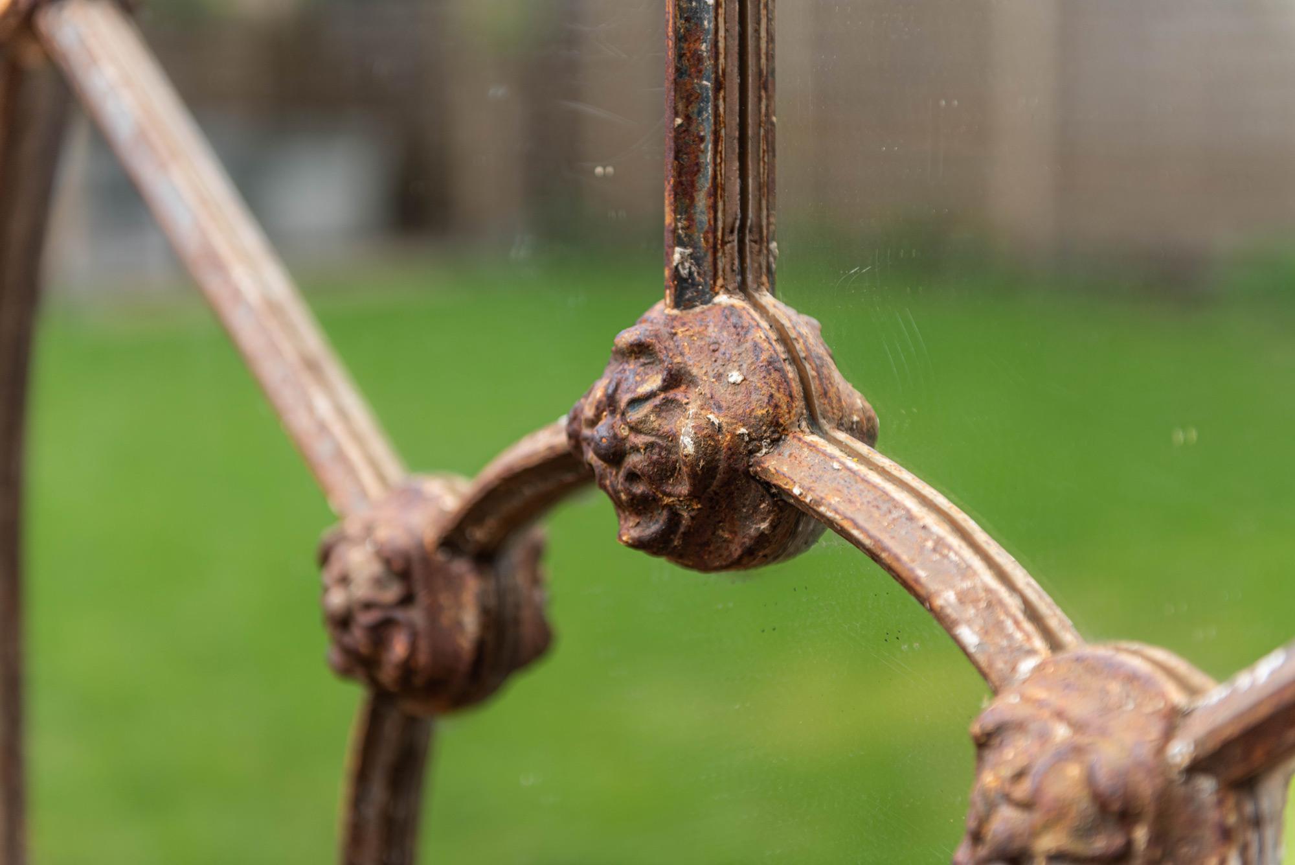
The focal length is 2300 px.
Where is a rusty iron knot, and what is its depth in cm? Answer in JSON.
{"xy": [707, 430], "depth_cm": 42.5}
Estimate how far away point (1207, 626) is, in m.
0.57
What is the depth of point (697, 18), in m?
0.43
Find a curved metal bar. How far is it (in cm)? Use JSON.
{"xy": [926, 552], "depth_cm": 40.1}
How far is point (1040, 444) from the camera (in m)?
0.49
